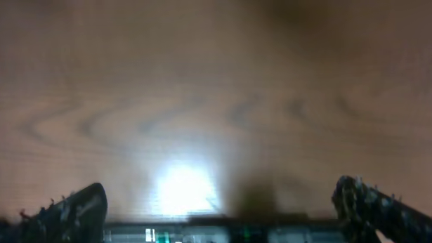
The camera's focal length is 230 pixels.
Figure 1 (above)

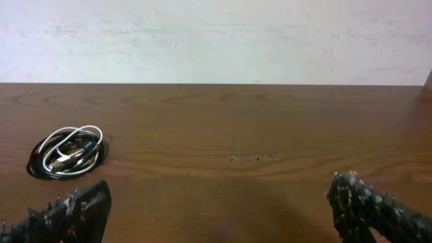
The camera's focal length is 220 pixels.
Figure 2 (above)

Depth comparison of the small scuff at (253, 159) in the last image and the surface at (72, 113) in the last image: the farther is the surface at (72, 113) in the last image.
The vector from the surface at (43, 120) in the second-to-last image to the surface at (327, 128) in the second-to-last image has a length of 45 cm.
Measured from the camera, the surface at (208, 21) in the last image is 52 cm away.
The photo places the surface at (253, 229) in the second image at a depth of 26 cm.
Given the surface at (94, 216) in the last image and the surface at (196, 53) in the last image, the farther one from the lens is the surface at (196, 53) in the last image.
